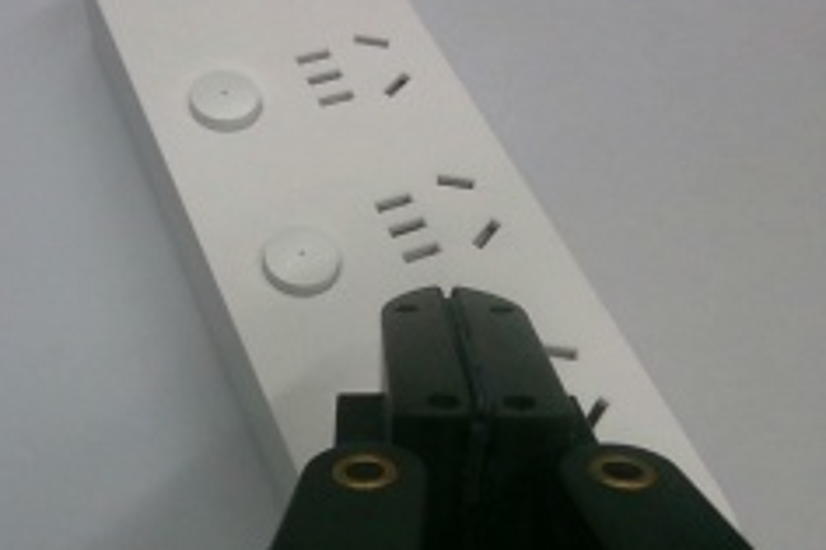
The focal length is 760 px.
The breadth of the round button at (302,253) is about 14 mm.
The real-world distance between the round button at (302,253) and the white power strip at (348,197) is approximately 17 mm.
